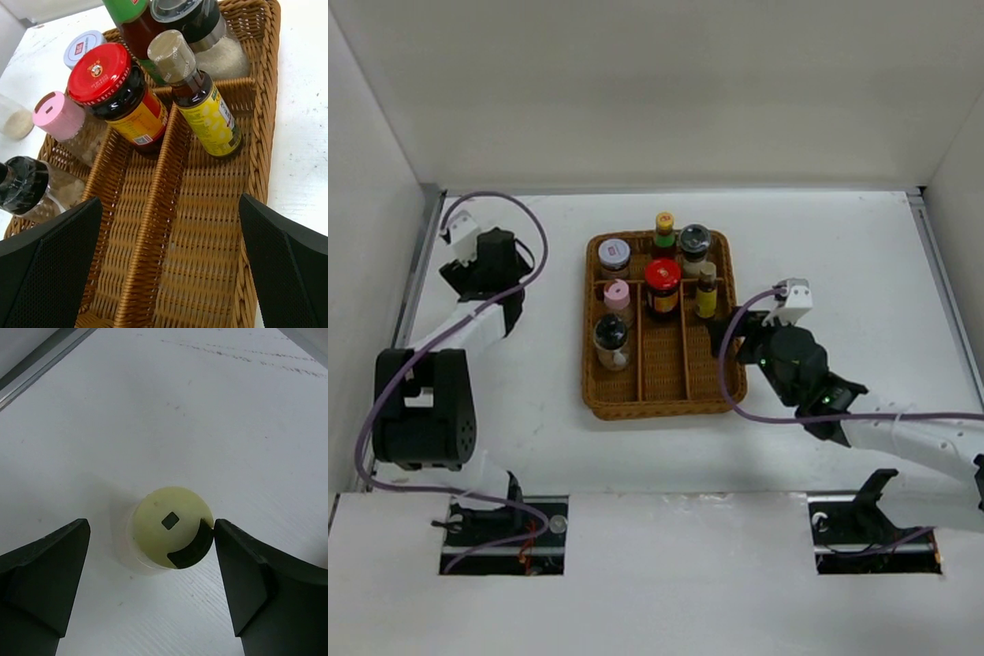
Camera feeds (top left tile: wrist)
> Does the tan-capped bottle near column 195, row 96 appear on the left or right relative to the tool tip?
Looks like right.
> In gripper-forward terms, how far away is the tan-capped bottle near column 195, row 96 from the tips?
Approximately 10.1 centimetres.
